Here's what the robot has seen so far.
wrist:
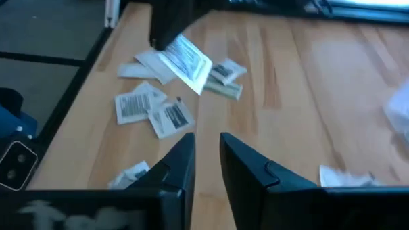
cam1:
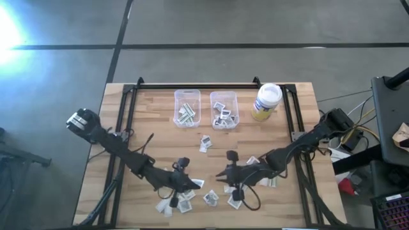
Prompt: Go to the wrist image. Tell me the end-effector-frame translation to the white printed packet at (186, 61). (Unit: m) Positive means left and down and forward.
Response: 0.014, -0.030, 0.067

